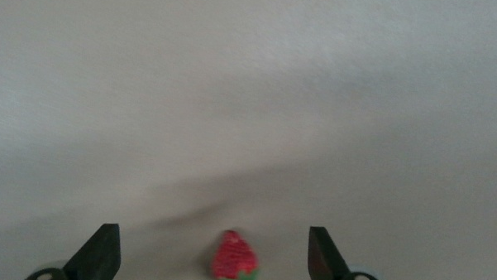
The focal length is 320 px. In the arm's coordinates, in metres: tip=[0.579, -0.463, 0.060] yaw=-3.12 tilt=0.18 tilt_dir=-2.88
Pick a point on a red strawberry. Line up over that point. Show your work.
Red strawberry: pixel (235, 264)
Spot straight below the gripper: (204, 207)
Gap right in the image ~ 0.018 m
Gap up in the image ~ -0.033 m
Image right, in the arm's axes = (cos(yaw), sin(yaw)) = (cos(-3.12), sin(-3.12)) = (-1.000, -0.022)
Image up, in the arm's axes = (-sin(yaw), cos(yaw)) = (0.022, -1.000)
Move = gap right * image right + gap up * image up = 0.018 * (-1.000, -0.022) + (-0.033) * (0.022, -1.000) = (-0.019, 0.033) m
Target = tip + move = (0.579, -0.463) + (-0.019, 0.033) = (0.560, -0.430) m
Distance to move = sqrt((-0.019)**2 + 0.033**2) = 0.038 m
Lined up before moving (within 0.02 m)? 0.038 >= 0.02, so no
